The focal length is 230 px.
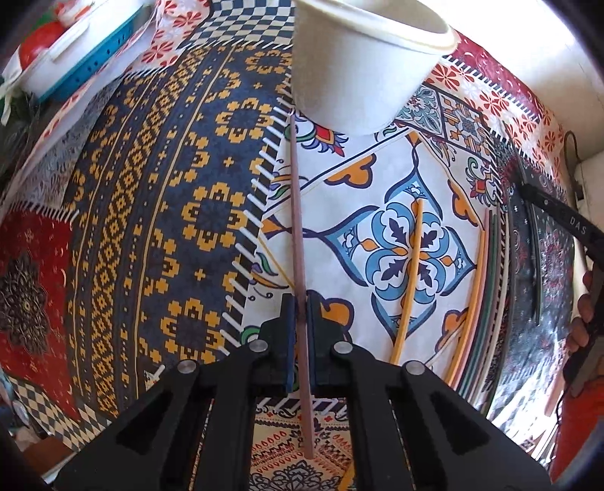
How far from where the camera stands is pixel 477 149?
16.0cm

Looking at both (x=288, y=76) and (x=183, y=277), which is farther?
(x=288, y=76)

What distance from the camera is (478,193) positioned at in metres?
0.15

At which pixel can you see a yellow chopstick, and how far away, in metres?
(412, 279), 0.133 metres

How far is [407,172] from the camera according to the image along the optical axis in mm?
147

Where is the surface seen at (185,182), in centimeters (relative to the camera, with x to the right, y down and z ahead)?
(-7.5, -3.9, 13.3)

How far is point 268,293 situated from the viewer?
12.7cm

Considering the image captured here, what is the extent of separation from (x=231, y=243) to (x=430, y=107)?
0.668 feet

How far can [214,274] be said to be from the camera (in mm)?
126

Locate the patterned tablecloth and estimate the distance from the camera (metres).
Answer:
(150, 211), 0.127 metres

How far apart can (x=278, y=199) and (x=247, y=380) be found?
0.10 meters

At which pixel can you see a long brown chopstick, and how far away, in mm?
(296, 196), 137 mm

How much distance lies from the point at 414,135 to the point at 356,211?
0.09m

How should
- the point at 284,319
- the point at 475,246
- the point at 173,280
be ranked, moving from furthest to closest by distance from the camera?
the point at 475,246 → the point at 173,280 → the point at 284,319

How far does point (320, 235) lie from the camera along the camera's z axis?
0.13 meters

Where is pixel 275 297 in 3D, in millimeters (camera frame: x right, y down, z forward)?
(-15, 30, 127)

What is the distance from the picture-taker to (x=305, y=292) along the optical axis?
0.13 meters

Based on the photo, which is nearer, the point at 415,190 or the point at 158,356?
the point at 158,356

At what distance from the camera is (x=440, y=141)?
15.6 centimetres

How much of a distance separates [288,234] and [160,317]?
0.10m

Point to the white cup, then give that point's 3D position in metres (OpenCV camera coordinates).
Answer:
(362, 56), at (0.027, -0.085, 0.077)
